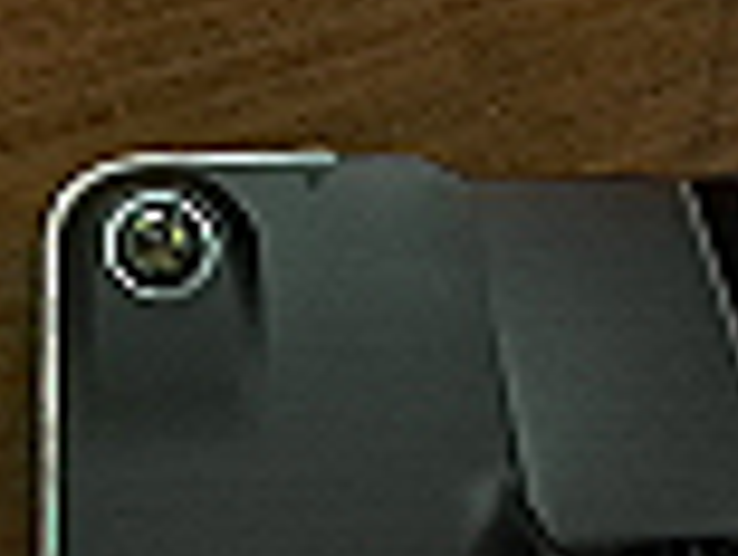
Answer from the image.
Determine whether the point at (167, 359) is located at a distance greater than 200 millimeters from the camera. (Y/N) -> Y
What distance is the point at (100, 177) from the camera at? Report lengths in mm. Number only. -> 451
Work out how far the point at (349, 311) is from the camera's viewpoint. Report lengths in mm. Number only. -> 465
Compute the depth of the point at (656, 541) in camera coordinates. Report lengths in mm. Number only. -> 464
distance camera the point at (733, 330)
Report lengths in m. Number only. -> 0.541
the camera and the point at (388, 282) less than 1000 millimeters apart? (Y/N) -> Y
